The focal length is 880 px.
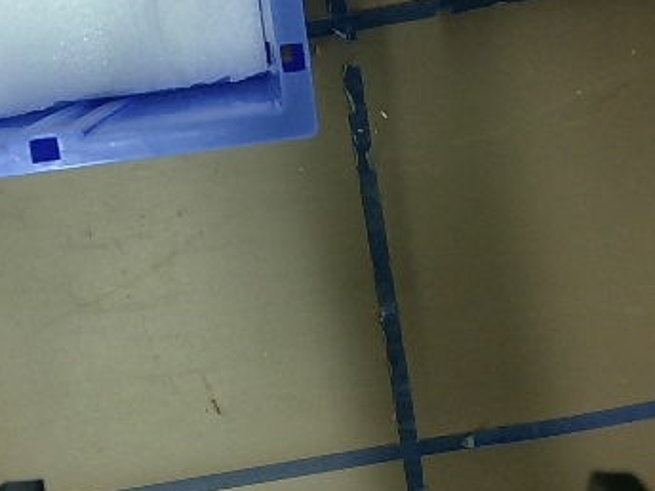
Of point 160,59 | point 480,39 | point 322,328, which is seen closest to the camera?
point 160,59

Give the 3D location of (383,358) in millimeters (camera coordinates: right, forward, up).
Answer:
(30, 494, -62)

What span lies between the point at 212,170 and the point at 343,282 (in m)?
0.093

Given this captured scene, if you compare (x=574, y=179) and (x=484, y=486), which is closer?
(x=574, y=179)

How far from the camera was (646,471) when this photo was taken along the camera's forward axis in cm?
52.3

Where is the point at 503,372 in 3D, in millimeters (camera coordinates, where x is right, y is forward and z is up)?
(96, 502, -69)

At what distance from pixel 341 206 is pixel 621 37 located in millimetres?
168

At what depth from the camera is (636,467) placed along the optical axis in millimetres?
522

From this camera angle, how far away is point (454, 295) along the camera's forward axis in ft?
1.605

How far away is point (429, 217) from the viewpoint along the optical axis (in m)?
0.478

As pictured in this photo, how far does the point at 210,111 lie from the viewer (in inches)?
13.73

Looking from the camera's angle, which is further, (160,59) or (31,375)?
(31,375)

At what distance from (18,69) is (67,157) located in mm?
121

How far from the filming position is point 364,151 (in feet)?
1.529

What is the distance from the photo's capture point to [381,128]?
464 mm

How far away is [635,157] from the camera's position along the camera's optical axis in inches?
18.90

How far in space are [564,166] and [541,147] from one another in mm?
16

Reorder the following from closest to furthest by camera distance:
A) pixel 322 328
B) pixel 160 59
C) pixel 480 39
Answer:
pixel 160 59
pixel 480 39
pixel 322 328

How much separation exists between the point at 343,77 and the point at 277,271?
0.359ft

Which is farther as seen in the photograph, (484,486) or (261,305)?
(484,486)

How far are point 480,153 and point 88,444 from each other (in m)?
0.267

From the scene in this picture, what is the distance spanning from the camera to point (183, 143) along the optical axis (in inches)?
12.46

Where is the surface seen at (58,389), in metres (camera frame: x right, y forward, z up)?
(-0.148, 0.482, -0.080)
